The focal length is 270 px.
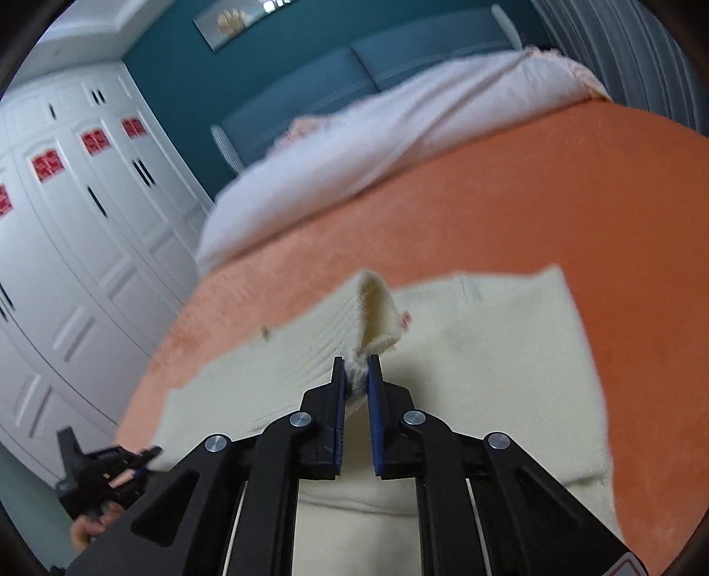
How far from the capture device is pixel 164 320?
118.4 centimetres

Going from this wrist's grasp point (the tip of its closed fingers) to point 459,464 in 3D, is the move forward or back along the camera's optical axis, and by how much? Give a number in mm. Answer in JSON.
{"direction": "back", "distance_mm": 71}

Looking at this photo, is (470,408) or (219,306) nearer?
(470,408)

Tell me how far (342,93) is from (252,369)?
1.462m

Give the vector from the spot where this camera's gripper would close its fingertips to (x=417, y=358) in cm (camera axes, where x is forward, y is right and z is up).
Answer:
(9.2, 5.0, -1.4)

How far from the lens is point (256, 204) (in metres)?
0.734

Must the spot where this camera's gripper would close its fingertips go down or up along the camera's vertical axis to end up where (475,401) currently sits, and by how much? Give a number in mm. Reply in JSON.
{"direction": "down", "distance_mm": 35}

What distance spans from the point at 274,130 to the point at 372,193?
1.081 metres

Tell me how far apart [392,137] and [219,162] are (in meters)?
1.476

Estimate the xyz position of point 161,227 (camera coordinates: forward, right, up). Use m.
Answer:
(1.302, -1.167, 0.423)

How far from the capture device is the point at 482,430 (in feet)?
0.490

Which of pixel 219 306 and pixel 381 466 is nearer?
pixel 381 466

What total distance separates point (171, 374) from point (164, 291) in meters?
1.046

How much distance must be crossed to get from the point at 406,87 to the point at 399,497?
106.2cm

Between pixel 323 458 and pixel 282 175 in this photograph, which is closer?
pixel 323 458

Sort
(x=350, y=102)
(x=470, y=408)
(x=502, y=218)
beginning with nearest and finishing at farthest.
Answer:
(x=470, y=408)
(x=502, y=218)
(x=350, y=102)

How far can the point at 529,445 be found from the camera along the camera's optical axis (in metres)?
0.125

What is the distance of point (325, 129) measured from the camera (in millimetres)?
1019

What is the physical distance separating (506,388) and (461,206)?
0.310 metres

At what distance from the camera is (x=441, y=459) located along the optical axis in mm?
60

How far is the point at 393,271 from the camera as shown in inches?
13.62

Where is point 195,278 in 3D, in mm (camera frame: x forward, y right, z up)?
(1480, -984, 121)

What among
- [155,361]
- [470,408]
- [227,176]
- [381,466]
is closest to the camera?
[381,466]

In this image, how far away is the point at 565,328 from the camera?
0.537ft

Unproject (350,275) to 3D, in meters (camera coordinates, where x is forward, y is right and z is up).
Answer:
(0.391, -0.007, 0.031)

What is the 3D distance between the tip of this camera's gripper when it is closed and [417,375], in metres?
0.095

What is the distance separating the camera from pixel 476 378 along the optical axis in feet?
0.585
